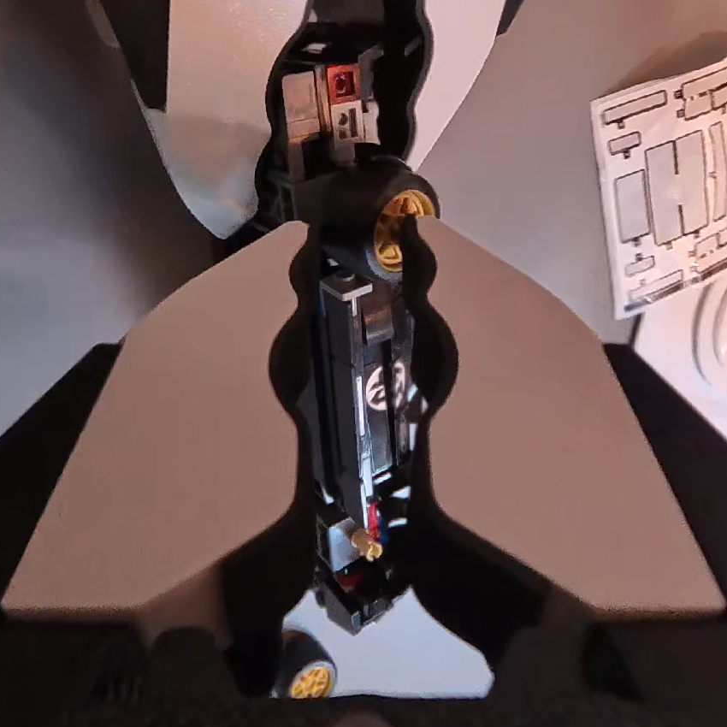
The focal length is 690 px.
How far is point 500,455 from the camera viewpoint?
0.264ft

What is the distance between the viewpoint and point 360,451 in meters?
0.180

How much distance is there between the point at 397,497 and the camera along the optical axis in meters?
0.198

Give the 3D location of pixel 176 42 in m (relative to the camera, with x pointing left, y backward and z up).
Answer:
(0.033, -0.114, 0.057)

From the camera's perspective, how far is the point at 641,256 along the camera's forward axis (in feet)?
1.055

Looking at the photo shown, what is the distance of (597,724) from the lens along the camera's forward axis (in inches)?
2.18

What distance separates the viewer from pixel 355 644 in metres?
0.310

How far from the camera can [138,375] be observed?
0.091 metres

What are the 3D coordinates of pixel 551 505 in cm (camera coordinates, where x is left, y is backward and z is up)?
(-2.0, -7.5, -1.4)

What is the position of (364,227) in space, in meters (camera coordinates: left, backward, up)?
(0.000, -0.138, 0.029)

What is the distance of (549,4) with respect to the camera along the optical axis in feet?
0.837

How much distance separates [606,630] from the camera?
66mm
